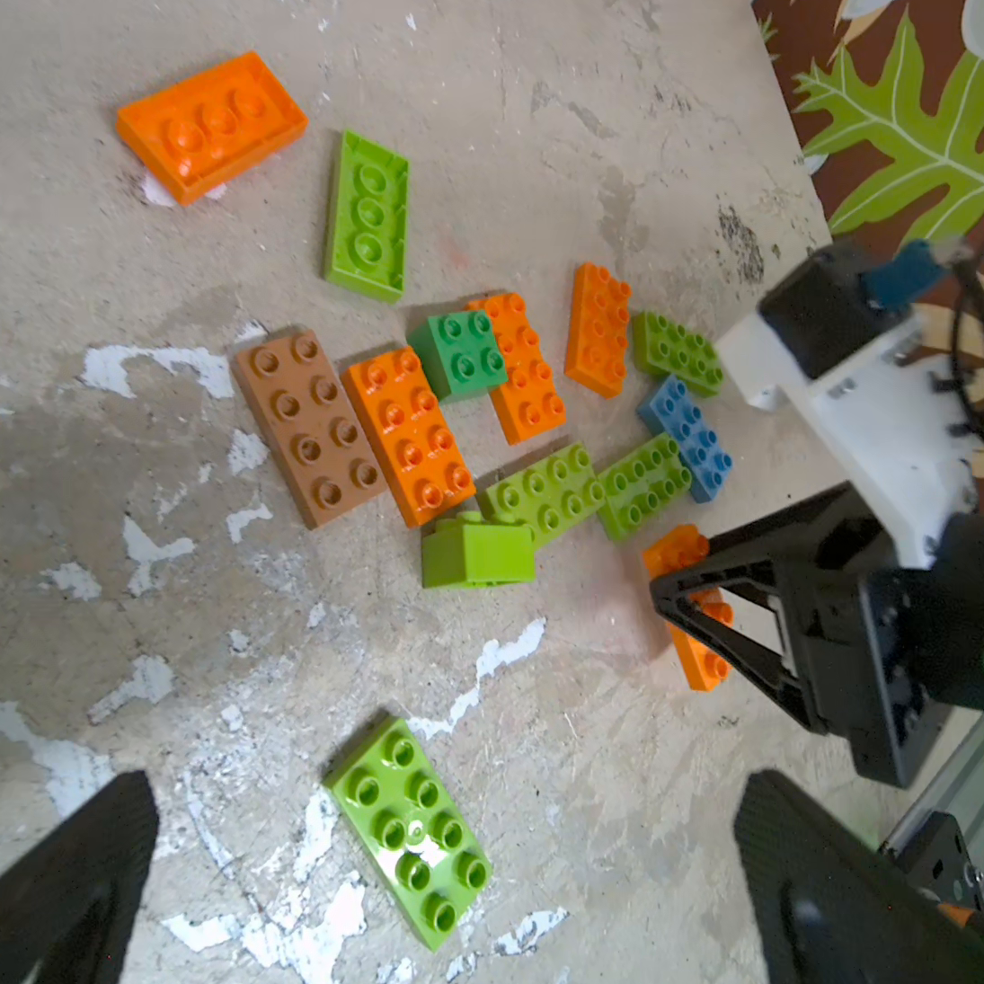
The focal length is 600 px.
Question: The lego bricks at 544,487 doesn't move. Which way, right or left, does the brown brick at 315,427 need to travel in the image to reach it?
Answer: Right

Question: Is the flat lime brick at 644,487 to be moved right or left in the image to line up with the gripper, which stays still?
Answer: Left

Question: Pick the upturned orange brick at 210,122 as your reference: is the flat lime brick at 644,487 to the left or to the right in the frame?
Answer: Right

Question: Right or left — which way should the gripper go to back away from the upturned lime brick at 367,215?
Answer: Right

Question: With the blue brick at 688,438 held still, would the gripper need to move right to line up with it?
Answer: Yes

